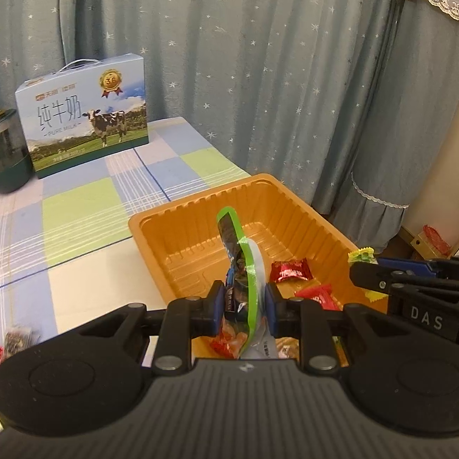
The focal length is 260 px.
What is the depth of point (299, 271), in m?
0.321
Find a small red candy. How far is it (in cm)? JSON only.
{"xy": [293, 268], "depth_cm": 32.4}
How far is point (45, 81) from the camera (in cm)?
33.0
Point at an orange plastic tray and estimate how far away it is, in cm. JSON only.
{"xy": [175, 236], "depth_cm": 33.1}
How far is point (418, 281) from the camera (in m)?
0.117
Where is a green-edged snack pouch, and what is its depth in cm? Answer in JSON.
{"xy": [242, 300], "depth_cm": 13.6}
